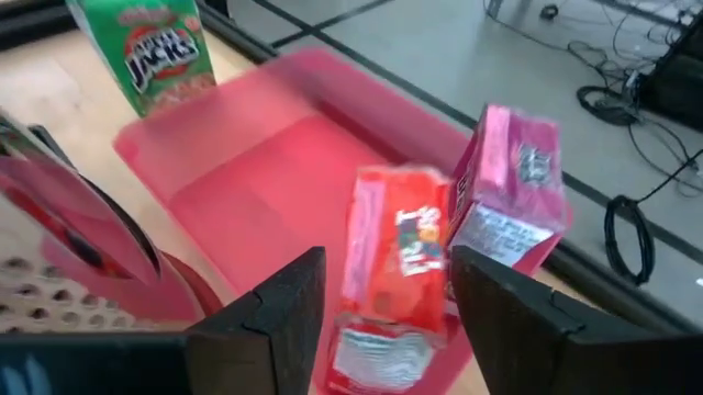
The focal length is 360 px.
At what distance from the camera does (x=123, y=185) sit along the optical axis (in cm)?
29.7

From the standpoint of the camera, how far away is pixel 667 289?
118.2cm

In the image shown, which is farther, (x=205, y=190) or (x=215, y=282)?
(x=205, y=190)

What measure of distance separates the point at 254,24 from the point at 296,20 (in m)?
0.256

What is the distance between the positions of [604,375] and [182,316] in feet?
0.573

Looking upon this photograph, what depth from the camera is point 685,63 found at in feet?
5.320

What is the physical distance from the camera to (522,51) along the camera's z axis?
211.1 centimetres

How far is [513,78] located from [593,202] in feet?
2.811

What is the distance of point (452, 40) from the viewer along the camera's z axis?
2.143 metres

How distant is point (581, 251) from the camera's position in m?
0.255

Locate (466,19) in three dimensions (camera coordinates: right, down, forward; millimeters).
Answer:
(744, -1191, 2320)

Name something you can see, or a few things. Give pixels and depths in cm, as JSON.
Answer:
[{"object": "purple carton", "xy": [508, 188], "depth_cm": 15.0}, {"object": "red carton", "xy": [392, 273], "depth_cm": 12.3}]

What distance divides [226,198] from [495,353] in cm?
25.6

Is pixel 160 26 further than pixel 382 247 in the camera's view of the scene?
Yes

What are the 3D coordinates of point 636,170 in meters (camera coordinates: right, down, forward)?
(1.229, -0.129, 1.524)

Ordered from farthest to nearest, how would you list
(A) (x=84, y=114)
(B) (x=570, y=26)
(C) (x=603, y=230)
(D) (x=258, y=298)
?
(B) (x=570, y=26) → (C) (x=603, y=230) → (A) (x=84, y=114) → (D) (x=258, y=298)

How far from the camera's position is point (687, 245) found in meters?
1.297

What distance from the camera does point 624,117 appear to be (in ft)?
5.644
